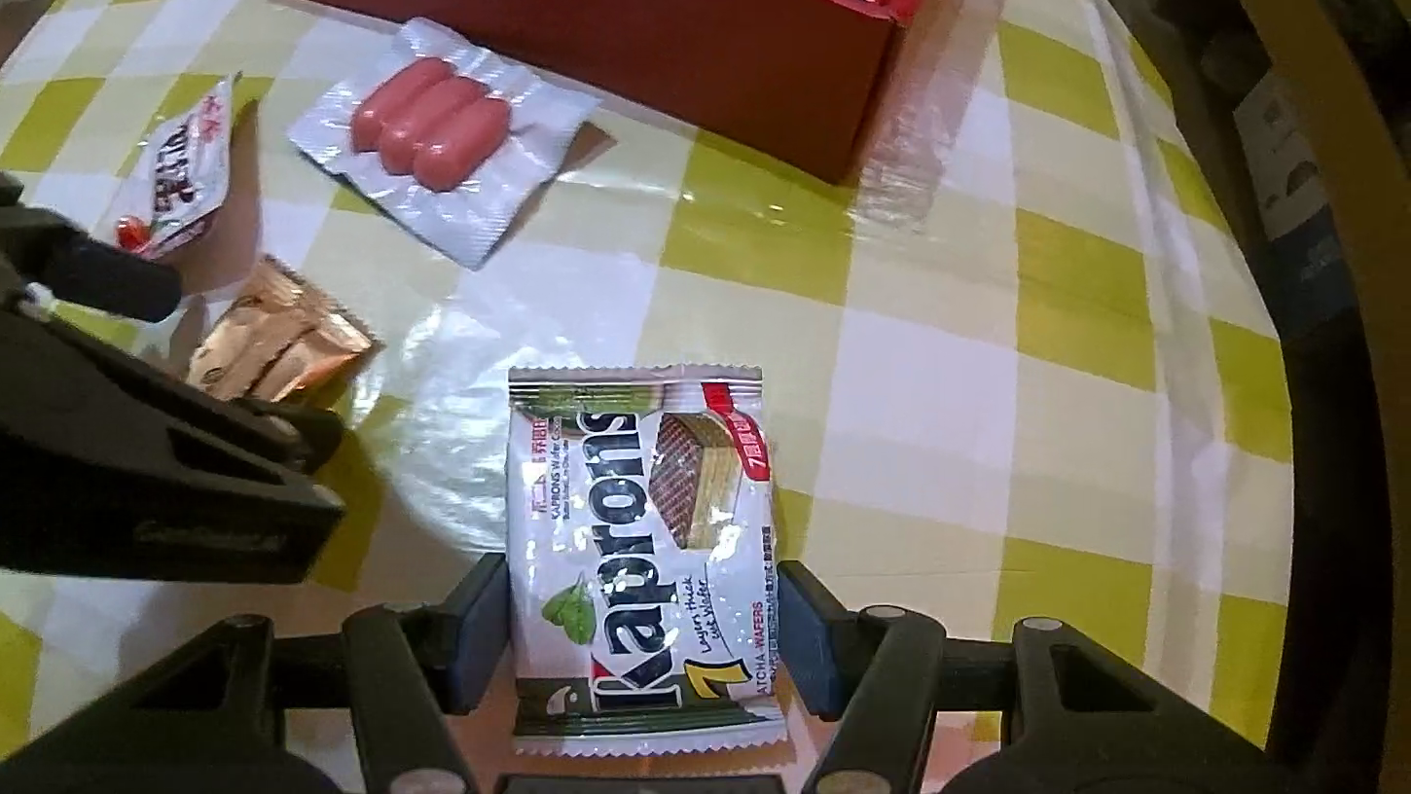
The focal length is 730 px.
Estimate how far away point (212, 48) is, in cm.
24.3
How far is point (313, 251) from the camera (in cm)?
20.6
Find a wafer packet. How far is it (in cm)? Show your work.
Position in the image: (640, 478)
Endpoints: (635, 368), (651, 752)
Size in the image = sqrt((651 - 635)**2 + (752 - 368)**2) = 384 px
Real size ~ 7.6 cm
Depth = focal length * real size / size in the image = 730 * 7.6 / 384 = 14.4 cm
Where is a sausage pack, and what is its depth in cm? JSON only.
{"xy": [446, 131], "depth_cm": 20.5}
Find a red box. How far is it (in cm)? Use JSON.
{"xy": [689, 30], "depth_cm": 18.4}
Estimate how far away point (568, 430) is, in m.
0.143
